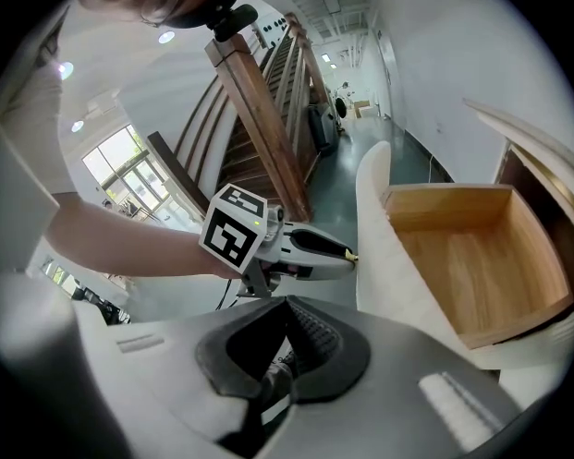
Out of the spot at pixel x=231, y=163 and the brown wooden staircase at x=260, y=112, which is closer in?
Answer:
the brown wooden staircase at x=260, y=112
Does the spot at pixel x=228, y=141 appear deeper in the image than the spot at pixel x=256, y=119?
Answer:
yes
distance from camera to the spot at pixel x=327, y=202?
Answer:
1.26 metres
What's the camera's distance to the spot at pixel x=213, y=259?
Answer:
0.19 metres
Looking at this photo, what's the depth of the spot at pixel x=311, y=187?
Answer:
1.52 metres
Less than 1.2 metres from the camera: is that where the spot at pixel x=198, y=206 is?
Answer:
no
